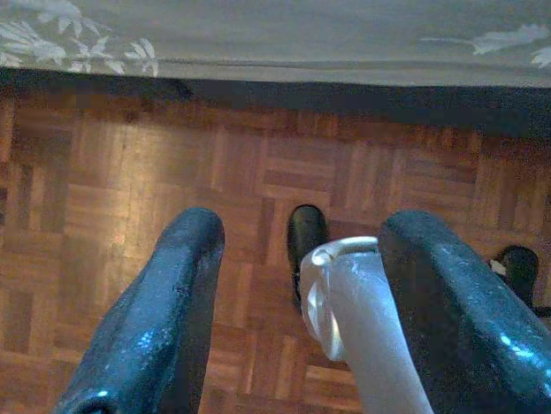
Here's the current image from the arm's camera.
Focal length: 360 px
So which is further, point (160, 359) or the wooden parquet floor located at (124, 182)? the wooden parquet floor located at (124, 182)
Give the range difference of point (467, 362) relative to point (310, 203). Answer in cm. -61.0 cm
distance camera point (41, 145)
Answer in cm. 69.2 cm
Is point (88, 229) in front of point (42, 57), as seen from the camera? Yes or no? no
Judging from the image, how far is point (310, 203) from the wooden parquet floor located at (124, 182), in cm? 35.9 cm
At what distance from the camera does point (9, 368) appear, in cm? 73.4 cm
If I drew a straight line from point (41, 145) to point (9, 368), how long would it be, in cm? 46.4 cm
